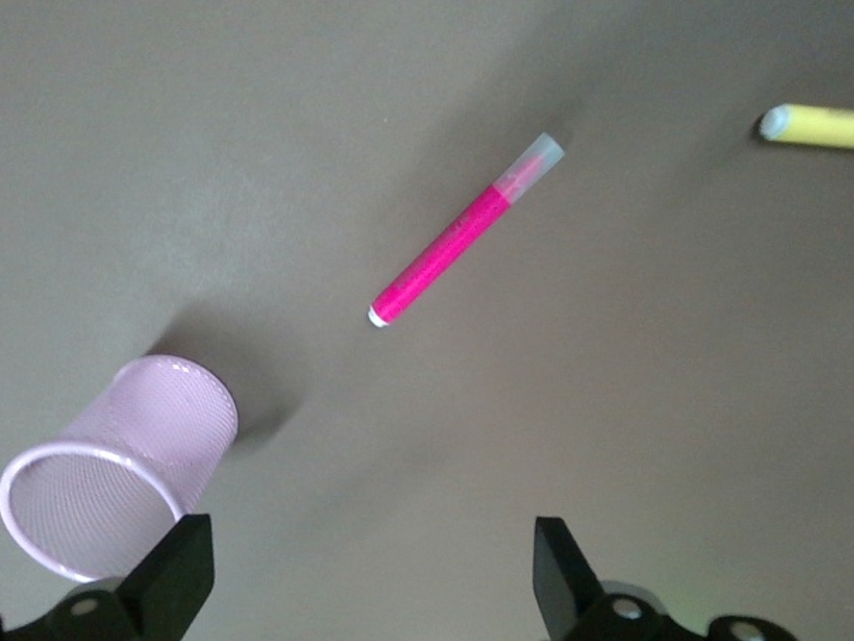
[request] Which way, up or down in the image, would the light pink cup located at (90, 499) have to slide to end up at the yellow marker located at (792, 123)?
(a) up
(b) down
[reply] a
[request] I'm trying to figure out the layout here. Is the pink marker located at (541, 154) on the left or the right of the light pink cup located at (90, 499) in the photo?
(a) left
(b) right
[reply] b
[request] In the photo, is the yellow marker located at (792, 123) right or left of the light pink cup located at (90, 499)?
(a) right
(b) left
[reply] a
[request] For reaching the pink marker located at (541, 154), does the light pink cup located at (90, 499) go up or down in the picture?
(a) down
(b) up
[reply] b
